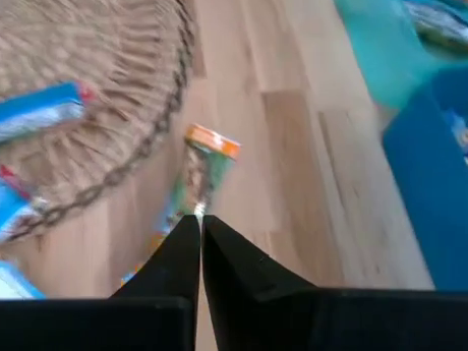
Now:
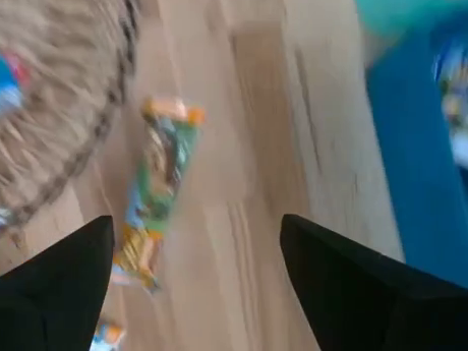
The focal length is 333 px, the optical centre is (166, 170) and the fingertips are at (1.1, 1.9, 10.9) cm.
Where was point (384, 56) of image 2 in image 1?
[395, 118]
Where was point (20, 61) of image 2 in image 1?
[87, 87]
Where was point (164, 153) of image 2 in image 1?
[199, 171]
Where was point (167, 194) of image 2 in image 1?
[198, 208]
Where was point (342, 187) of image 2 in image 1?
[370, 236]
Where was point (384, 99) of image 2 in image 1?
[400, 152]
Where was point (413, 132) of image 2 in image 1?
[433, 176]
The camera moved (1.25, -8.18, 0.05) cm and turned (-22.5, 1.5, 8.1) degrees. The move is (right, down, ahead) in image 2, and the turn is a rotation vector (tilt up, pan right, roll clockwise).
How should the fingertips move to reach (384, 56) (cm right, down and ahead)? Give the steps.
Same point in image 1: (395, 118)
Lens distortion: small
Without the rotation = (395, 118) rotated by (22.5, -1.5, -8.1) degrees = (400, -69)
Shift in y = -69 - 56 = -125 px
Pixels from centre = -69 - 170 = -239 px
Depth = (focal length * move down - pixels from centre * move ahead) / shift = (333 * (-8.18) - (-239) * 0.05) / (-125) = (-2723.94 - (-11.95)) / (-125) = -2711.99 / (-125) = 21.7 cm
Right of the camera ≈ 14.4 cm
Down from the camera ≈ -7.5 cm
From the fingertips = (right, down, depth) - fingertips = (14.4, -7.5, 21.7) - (1.1, 1.9, 10.9) = (13.3, -9.4, 10.8) cm
Between the fingers? no
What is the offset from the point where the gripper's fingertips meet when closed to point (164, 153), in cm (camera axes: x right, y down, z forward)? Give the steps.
Same point in image 1: (199, 171)
Lens distortion: small
Without the rotation = (199, 171) rotated by (22.5, -1.5, -8.1) degrees = (182, 29)
Shift in y = 29 - 153 = -124 px
Pixels from centre = 29 - 170 = -141 px
Depth = (focal length * move down - pixels from centre * move ahead) / shift = (333 * (-8.18) - (-141) * 0.05) / (-124) = (-2723.94 - (-7.05)) / (-124) = -2716.89 / (-124) = 21.9 cm
Right of the camera = (x - centre x) * depth / focal length = (164 - 166) * 21.9 / 333 = -0.1 cm
Down from the camera = (y - centre y) * depth / focal length = (153 - 170) * 21.9 / 333 = -1.1 cm
From the fingertips = (right, down, depth) - fingertips = (-0.1, -1.1, 21.9) - (1.1, 1.9, 10.9) = (-1.2, -3.0, 11.0) cm
Between the fingers? no
